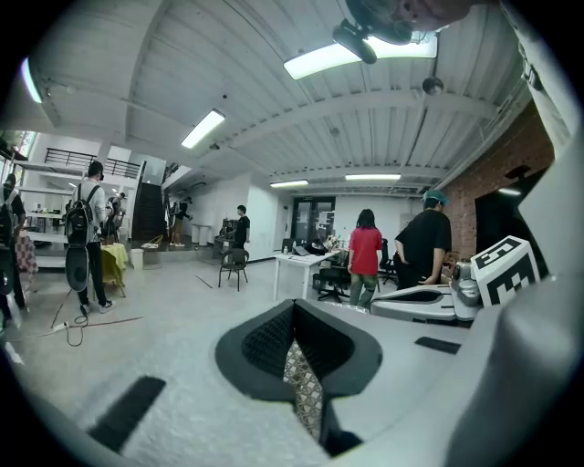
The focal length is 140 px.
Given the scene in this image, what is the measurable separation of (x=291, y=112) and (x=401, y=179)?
329.6cm

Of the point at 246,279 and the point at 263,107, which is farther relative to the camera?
the point at 246,279

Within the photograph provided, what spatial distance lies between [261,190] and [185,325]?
3.90 meters

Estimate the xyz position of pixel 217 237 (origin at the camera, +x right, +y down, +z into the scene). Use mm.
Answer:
(-2225, 168, 3863)

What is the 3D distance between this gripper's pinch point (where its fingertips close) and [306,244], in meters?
2.55

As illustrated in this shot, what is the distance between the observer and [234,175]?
419.6cm

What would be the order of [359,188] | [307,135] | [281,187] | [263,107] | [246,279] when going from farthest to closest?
1. [281,187]
2. [359,188]
3. [246,279]
4. [307,135]
5. [263,107]

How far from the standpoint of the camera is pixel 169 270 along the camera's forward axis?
2.41 metres

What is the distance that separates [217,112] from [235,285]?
2740mm

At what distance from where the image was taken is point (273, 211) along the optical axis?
15.672 feet

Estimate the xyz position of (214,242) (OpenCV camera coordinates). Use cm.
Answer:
(-241.1, 32.0, 401.1)

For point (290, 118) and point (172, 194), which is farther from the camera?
point (172, 194)

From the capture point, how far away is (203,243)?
4.40 metres

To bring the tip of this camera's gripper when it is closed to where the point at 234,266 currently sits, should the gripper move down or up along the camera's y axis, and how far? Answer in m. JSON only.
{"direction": "down", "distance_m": 0.587}

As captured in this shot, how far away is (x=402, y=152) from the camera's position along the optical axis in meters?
2.06

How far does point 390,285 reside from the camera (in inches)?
114.25

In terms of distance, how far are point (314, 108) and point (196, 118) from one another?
1.92m

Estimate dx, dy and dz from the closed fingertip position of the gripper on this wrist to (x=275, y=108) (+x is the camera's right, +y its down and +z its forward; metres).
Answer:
(-0.246, -1.860, 1.501)

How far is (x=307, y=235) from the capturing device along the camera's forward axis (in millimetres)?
5171

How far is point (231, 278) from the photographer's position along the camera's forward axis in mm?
2700

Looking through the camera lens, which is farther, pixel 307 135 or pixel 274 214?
pixel 274 214

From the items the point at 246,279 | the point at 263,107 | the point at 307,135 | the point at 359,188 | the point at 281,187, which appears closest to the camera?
the point at 263,107

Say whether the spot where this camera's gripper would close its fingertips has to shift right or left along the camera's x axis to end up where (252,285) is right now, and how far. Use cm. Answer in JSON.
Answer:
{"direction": "left", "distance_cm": 77.0}

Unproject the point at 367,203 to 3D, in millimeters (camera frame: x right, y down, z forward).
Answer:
(2588, -965, 4305)

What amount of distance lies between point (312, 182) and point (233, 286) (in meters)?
3.80

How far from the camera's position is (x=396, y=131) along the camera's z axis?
5.262 ft

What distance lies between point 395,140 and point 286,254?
2.76 m
